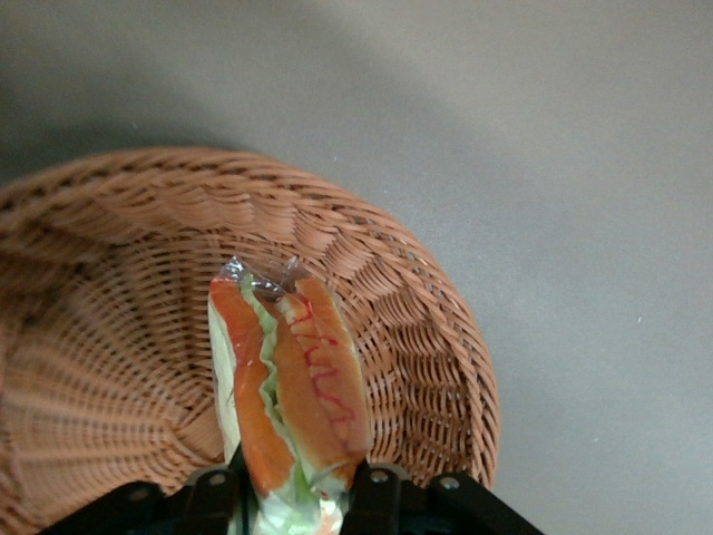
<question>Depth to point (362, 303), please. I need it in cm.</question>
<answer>Looks like 22.8 centimeters.</answer>
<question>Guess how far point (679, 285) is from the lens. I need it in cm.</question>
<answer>Its depth is about 28.3 centimeters.</answer>
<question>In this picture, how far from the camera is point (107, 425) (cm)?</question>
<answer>Approximately 22.2 centimeters.</answer>
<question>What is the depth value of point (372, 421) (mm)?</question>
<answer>It's 246 millimeters away.</answer>
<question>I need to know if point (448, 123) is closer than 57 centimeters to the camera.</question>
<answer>Yes</answer>
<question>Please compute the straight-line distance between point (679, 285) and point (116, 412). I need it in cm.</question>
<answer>Best guess: 34.7 centimeters.</answer>
